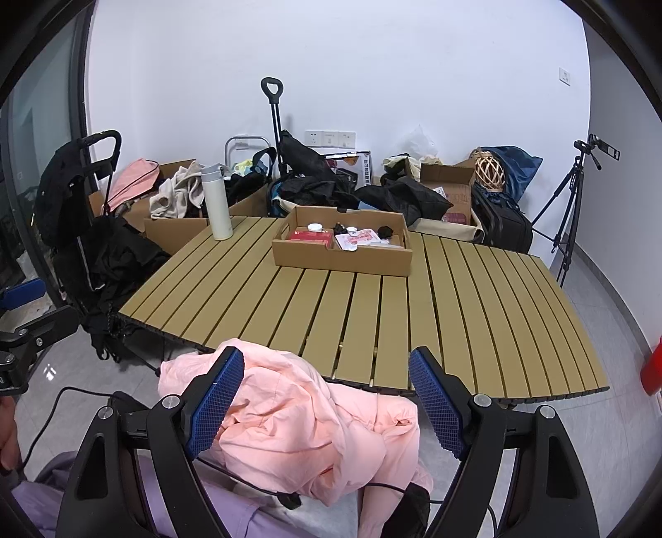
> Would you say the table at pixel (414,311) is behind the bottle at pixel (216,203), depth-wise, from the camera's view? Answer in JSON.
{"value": false}
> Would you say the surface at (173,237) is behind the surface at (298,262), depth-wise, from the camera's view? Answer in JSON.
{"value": true}
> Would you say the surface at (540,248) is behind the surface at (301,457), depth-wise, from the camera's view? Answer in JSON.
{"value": true}
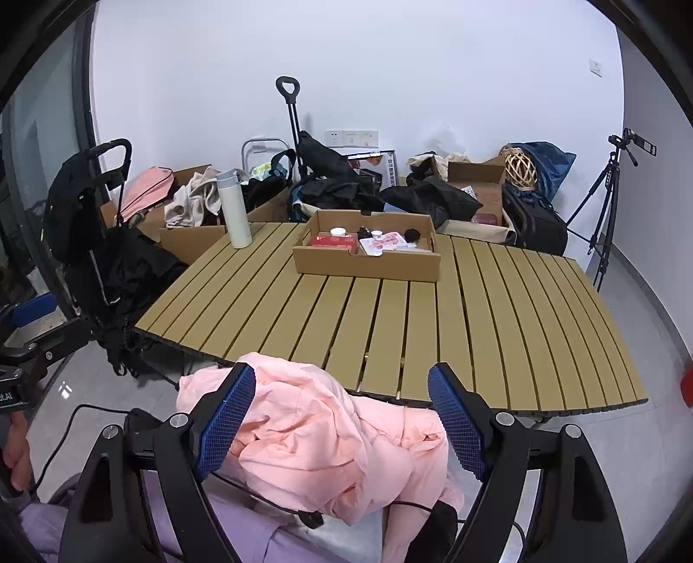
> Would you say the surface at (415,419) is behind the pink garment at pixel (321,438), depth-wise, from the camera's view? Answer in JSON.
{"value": true}
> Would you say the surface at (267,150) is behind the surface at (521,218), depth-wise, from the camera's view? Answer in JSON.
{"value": true}
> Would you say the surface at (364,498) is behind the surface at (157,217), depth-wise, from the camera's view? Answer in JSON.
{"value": false}
